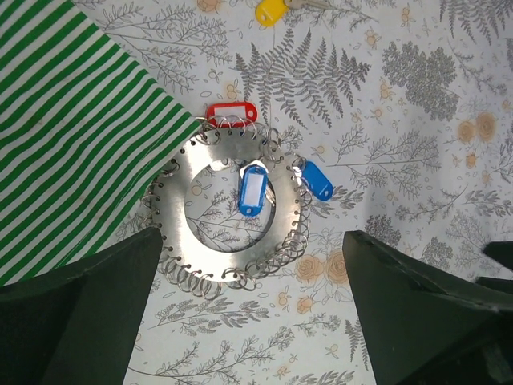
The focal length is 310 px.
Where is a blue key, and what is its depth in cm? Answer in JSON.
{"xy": [255, 176], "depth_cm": 28.6}
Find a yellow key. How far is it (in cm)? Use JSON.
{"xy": [269, 11], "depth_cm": 29.7}
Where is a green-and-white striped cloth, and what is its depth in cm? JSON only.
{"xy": [90, 126], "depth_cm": 23.1}
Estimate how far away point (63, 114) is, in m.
0.23
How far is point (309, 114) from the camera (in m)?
0.32
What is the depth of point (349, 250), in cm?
14.4
